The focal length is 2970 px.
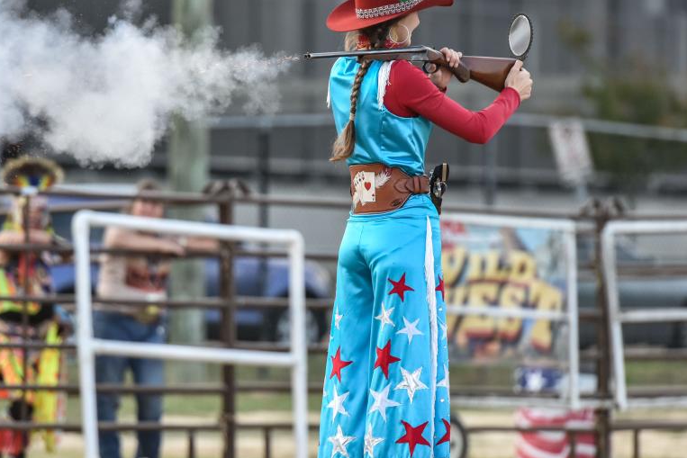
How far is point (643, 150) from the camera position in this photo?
52.0m

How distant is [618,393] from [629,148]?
32.6m

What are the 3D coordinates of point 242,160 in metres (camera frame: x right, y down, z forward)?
(-1.89, -1.28, 55.66)

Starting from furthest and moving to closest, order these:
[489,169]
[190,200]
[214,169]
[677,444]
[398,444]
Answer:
1. [214,169]
2. [489,169]
3. [677,444]
4. [190,200]
5. [398,444]

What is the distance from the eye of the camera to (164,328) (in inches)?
762

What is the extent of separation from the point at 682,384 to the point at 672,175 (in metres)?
26.6

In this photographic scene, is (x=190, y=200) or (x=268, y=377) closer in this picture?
(x=190, y=200)

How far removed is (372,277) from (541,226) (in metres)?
9.15

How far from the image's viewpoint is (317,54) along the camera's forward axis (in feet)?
38.2

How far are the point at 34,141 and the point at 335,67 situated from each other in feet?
11.7

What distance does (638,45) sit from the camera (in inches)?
2584

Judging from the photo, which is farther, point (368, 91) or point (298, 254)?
point (298, 254)

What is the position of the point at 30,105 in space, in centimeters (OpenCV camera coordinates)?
(-150, -59, 1419)

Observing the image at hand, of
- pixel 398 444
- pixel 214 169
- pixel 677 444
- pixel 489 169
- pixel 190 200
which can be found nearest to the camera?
pixel 398 444

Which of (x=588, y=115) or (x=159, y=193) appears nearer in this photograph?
(x=159, y=193)

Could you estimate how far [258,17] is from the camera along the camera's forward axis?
5897 cm

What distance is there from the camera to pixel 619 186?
54.3m

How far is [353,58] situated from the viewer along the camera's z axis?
448 inches

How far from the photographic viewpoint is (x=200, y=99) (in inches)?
549

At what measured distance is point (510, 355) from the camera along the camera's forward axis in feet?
66.3

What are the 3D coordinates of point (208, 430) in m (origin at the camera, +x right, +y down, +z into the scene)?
(-0.86, 1.28, 18.83)

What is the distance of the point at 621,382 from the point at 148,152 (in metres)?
6.62

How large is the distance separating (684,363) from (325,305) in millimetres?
15735
